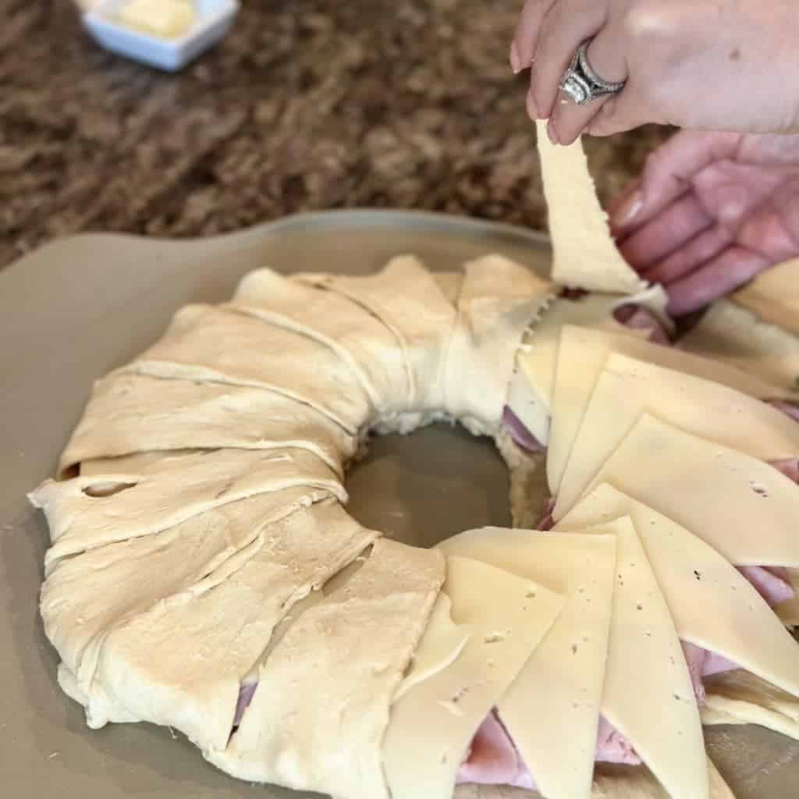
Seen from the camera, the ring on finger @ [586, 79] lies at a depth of 47.3cm.
